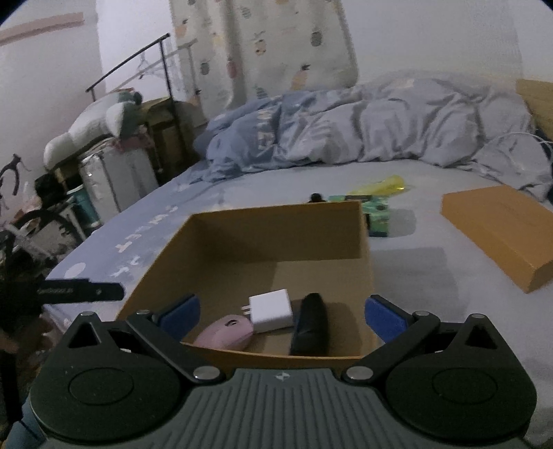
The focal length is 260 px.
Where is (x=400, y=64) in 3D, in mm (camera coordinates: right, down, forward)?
(629, -942, 1060)

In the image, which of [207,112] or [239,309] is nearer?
[239,309]

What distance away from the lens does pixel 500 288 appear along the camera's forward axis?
0.312 meters

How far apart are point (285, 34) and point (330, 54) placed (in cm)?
30.8

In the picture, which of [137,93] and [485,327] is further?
[137,93]

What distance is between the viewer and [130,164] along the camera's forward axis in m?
1.241

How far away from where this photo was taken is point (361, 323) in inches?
13.26

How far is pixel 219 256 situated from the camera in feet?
1.651

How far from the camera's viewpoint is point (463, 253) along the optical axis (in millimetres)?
405

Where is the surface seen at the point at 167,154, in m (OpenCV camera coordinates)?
(-0.776, -0.550, 1.512)

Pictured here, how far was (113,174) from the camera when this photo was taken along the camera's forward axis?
1.156 meters

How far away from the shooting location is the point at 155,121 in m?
1.415

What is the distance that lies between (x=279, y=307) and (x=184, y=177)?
1083 millimetres

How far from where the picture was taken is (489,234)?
370mm

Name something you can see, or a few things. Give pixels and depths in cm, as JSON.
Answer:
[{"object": "box lid", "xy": [498, 228], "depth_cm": 36.9}, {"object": "crumpled grey-blue duvet", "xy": [346, 128], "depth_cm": 91.1}, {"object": "pink mouse", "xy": [225, 333], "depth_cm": 32.8}, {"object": "white charger", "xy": [271, 309], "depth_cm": 35.5}, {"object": "green packet", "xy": [375, 214], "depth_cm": 48.1}]

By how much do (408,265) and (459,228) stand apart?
18.5 cm

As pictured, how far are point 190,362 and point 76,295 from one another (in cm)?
19.7

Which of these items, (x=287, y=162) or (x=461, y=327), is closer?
(x=461, y=327)
